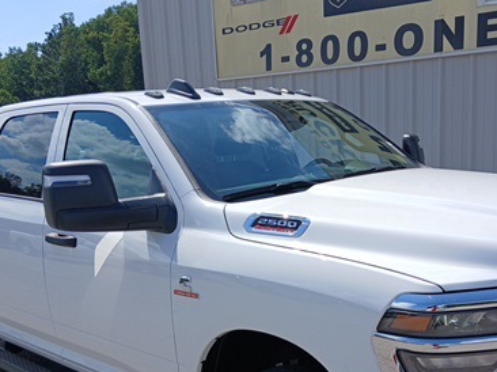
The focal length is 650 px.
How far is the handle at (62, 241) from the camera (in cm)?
336.8
